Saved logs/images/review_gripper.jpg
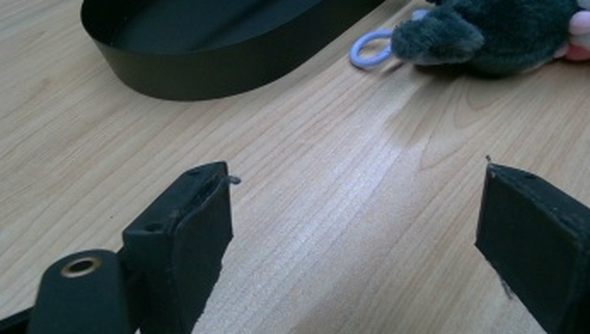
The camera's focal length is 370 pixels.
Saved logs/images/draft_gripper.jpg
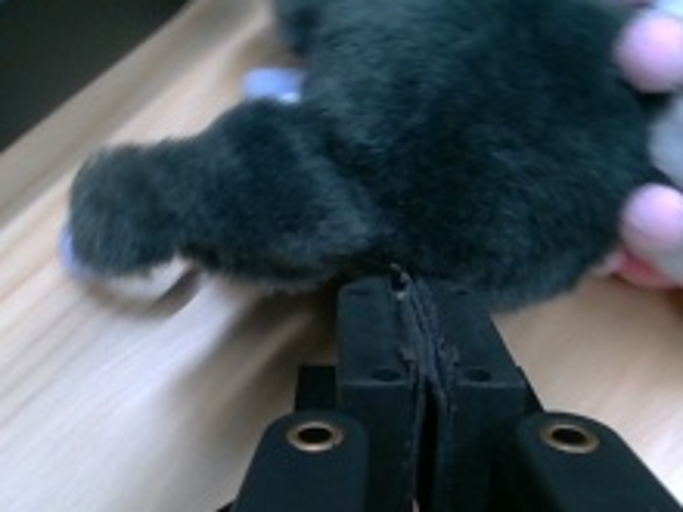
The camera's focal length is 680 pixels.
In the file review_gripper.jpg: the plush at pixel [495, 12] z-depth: 0.16 m.
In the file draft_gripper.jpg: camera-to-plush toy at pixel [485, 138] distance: 0.11 m.
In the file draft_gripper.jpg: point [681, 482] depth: 0.12 m.
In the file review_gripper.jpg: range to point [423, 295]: 0.13 m.
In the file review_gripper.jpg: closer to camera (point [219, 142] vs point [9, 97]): Point [219, 142].
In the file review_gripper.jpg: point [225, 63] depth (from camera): 0.19 m.
